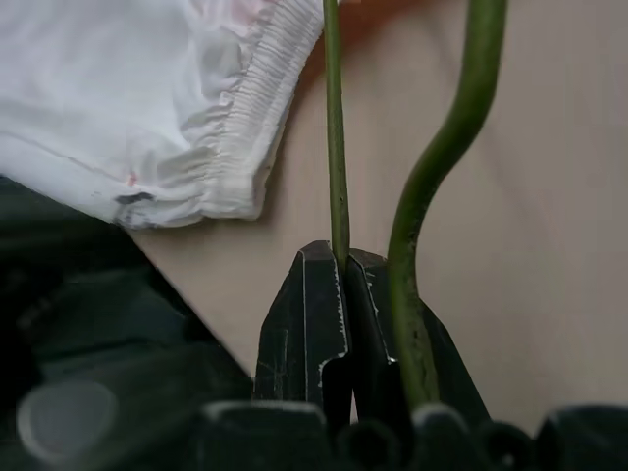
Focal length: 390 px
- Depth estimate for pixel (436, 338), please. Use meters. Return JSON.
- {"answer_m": 0.063}
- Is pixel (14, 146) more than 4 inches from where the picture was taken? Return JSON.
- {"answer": true}
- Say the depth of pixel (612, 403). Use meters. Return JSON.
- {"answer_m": 0.146}
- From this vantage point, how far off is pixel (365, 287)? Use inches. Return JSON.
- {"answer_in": 2.7}
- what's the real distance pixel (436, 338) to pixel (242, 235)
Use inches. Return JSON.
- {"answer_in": 5.2}
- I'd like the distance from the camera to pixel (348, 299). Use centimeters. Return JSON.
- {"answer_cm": 7.4}
